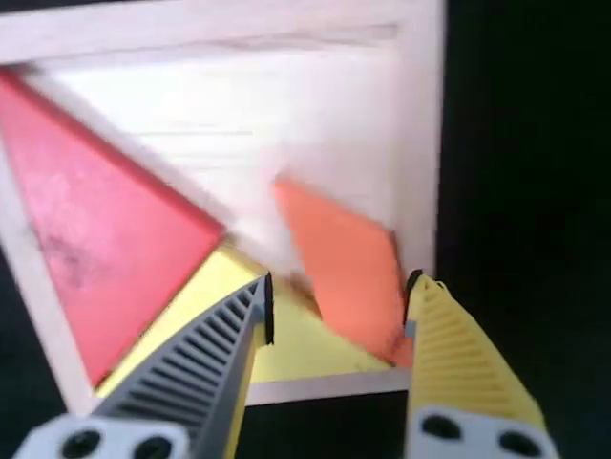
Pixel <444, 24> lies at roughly 4.4 in from the camera.
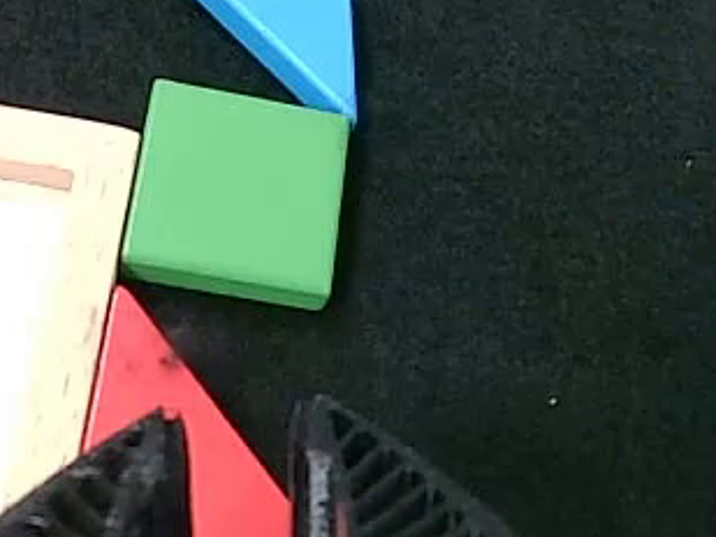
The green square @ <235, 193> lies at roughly 7.0 in from the camera.
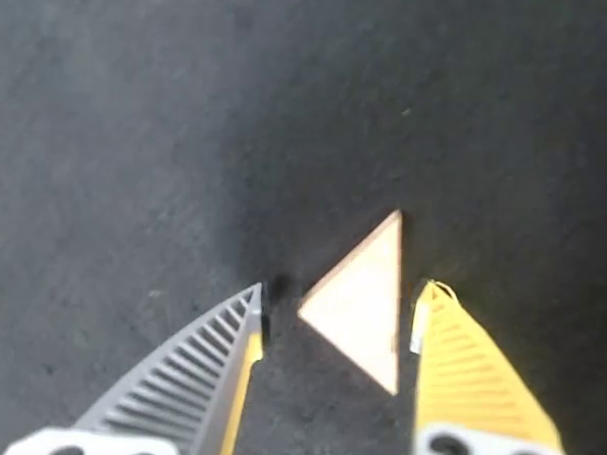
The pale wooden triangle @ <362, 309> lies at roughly 4.7 in from the camera.
